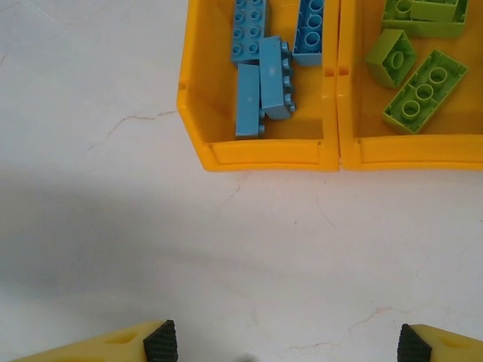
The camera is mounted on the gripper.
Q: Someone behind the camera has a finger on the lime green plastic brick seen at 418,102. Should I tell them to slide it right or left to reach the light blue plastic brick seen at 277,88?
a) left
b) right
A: a
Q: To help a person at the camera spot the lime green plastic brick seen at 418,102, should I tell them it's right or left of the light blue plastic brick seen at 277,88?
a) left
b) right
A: b
